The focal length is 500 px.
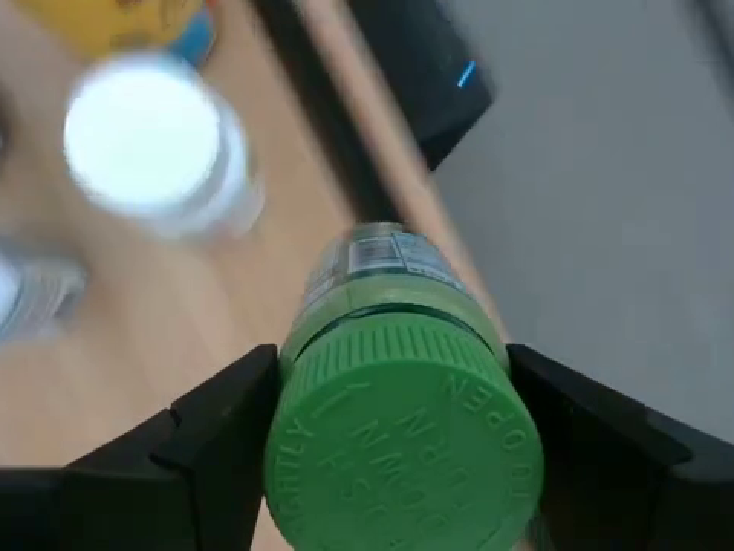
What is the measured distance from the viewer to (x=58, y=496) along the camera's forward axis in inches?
1.40

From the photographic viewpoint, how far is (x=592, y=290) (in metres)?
0.938

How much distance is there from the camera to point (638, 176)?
37.32 inches

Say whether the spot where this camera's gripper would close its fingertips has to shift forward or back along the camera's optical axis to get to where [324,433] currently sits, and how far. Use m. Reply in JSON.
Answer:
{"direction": "back", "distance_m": 0.027}

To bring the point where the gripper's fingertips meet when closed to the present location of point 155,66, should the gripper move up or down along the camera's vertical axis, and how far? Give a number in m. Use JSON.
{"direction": "up", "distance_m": 0.078}

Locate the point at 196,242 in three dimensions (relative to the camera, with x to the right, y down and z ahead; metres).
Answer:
(-0.079, -0.015, 0.229)

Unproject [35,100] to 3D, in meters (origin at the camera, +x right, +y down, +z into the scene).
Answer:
(-0.154, -0.082, 0.226)

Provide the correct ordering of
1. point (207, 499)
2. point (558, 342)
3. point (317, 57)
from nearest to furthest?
point (207, 499) → point (317, 57) → point (558, 342)

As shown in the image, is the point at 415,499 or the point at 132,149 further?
the point at 132,149

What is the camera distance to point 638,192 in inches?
37.30

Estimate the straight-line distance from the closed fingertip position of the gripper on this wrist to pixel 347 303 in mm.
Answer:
18

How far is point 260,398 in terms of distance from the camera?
0.086 meters

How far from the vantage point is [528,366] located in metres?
0.094

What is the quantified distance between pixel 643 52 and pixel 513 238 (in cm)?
43.4

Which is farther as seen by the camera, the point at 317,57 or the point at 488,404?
the point at 317,57

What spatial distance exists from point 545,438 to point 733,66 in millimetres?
1178

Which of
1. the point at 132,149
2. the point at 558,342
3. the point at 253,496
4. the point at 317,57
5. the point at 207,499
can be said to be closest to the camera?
the point at 207,499

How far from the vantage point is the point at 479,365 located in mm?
82

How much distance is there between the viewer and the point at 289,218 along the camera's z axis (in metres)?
0.234

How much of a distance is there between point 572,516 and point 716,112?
44.79 inches

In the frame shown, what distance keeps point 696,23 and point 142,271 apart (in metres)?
1.138

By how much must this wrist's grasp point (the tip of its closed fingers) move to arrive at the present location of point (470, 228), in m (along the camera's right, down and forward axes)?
(0.183, -0.105, 0.817)

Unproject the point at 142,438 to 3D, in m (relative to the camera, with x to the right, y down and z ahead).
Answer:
(-0.030, 0.022, 0.065)

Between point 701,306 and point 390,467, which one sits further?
point 701,306

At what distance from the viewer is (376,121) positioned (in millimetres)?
250

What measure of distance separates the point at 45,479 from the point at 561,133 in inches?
40.28

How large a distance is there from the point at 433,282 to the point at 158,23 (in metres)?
0.143
